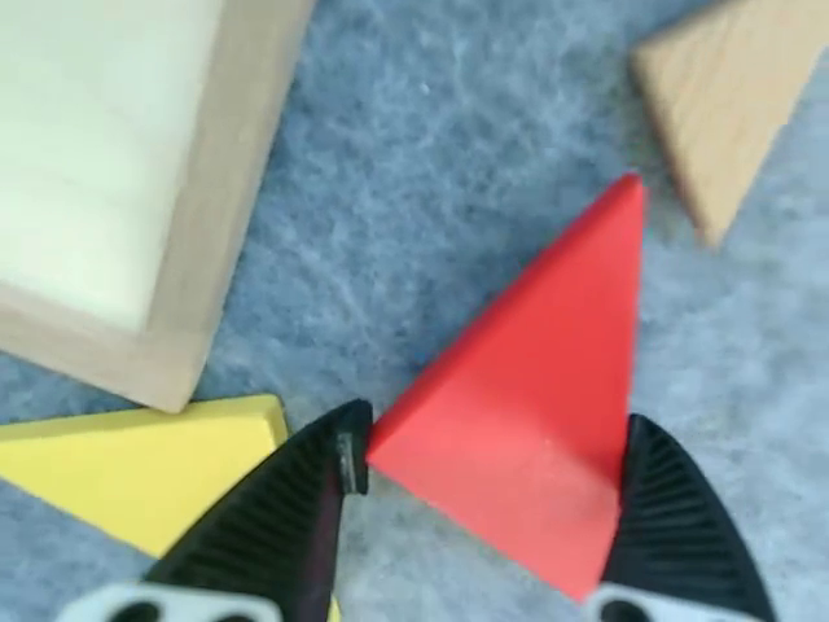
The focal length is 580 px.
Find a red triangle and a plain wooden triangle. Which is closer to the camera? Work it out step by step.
Red triangle: pixel (505, 437), depth ≈ 10.6 cm
Plain wooden triangle: pixel (723, 77), depth ≈ 8.6 cm
Compare the depths: 8.6 < 10.6
Closer to the camera: plain wooden triangle
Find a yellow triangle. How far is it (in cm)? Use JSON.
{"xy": [136, 473], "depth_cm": 12.2}
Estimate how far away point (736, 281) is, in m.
0.11
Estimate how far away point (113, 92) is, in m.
0.10
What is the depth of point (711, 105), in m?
0.09
